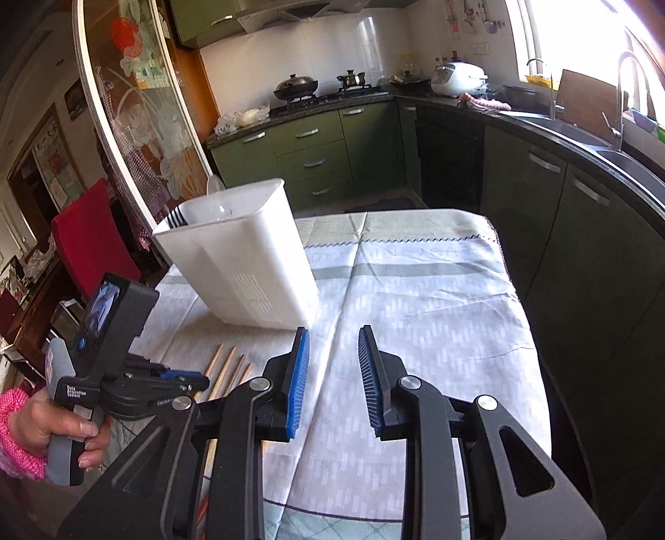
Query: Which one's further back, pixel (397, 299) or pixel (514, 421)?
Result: pixel (397, 299)
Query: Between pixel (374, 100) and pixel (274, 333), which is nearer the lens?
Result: pixel (274, 333)
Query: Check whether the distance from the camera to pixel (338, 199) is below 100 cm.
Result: no
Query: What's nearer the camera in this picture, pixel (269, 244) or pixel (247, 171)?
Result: pixel (269, 244)
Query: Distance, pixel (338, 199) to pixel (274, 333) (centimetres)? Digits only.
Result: 166.2
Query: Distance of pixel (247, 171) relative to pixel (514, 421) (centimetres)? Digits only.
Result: 179.2
